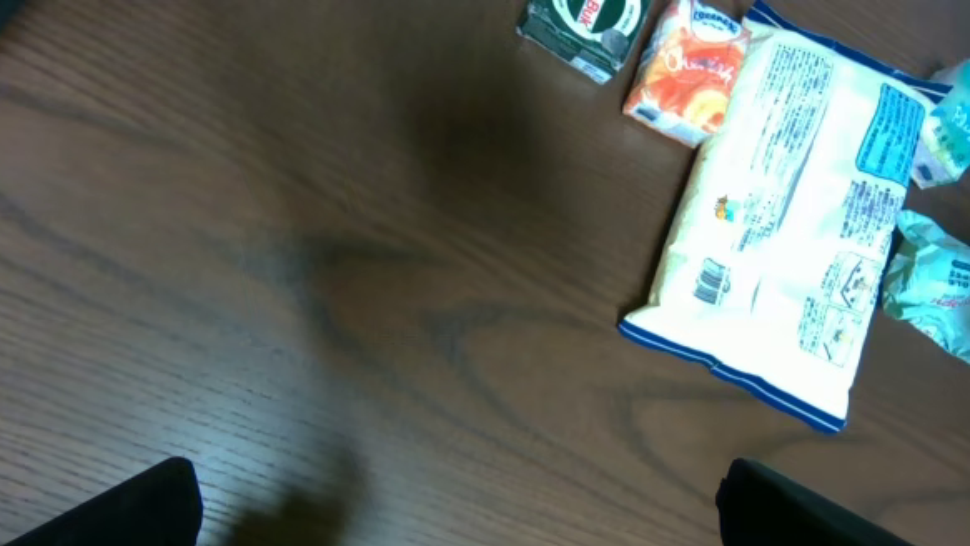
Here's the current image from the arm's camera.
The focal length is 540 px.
**Question:** Is it a move to the right to line the TCP up with the teal pouch at pixel column 934, row 282?
**Answer:** yes

**Question:** Project the fingertip-to-teal pouch at pixel column 934, row 282 vector onto the approach axis: how long is it?
**Answer:** The along-axis distance from the fingertips to the teal pouch at pixel column 934, row 282 works out to 22.9 cm.

